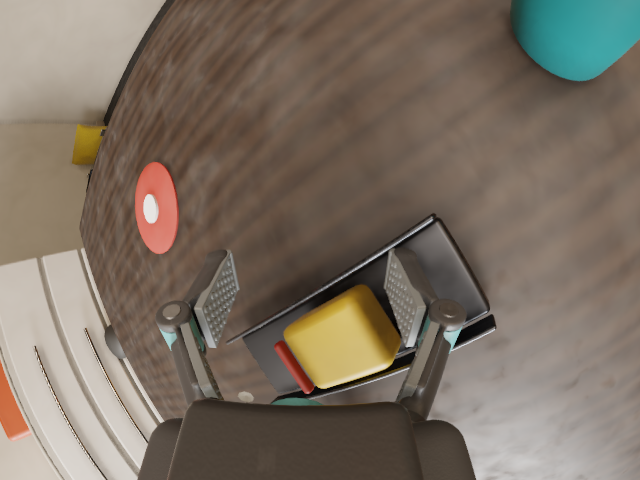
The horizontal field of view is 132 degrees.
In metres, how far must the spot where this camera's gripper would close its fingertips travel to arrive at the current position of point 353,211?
0.06

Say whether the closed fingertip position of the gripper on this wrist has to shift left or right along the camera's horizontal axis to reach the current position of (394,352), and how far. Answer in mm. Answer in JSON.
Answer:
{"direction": "right", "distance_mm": 44}

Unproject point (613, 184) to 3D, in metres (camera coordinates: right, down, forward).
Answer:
(0.163, -0.031, 0.090)

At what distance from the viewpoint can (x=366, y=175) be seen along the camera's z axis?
16.1 cm

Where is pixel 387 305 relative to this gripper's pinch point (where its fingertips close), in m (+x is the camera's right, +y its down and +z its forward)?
(0.043, 0.019, 0.018)

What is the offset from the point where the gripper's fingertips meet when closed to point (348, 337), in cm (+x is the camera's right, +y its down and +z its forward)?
(1.9, 3.1, -0.2)

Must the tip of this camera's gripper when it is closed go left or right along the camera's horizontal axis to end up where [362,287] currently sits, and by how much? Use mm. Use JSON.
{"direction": "right", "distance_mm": 28}

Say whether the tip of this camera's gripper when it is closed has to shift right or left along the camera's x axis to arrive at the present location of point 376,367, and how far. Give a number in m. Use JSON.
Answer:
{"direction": "right", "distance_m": 0.033}

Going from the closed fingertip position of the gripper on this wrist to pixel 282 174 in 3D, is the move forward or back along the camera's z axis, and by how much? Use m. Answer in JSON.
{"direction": "forward", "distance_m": 0.054}

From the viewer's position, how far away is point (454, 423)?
15.4 centimetres

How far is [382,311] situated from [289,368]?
62mm

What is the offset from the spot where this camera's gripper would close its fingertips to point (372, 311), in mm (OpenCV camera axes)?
(32, 19, 4)

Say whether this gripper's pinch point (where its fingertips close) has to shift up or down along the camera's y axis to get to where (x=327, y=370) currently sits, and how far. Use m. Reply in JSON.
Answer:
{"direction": "down", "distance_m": 0.054}

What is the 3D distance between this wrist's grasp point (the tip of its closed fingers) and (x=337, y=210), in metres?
0.06

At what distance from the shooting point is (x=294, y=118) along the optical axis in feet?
0.58

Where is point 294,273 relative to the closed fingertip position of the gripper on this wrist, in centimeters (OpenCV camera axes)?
(-1.4, 0.6, 6.2)

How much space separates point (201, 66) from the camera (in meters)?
0.21

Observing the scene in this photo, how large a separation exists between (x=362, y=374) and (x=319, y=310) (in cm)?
4.2

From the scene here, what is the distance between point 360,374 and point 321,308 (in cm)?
4.2

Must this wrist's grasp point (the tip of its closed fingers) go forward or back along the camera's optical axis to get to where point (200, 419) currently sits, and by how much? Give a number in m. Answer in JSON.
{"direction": "back", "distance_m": 0.106}
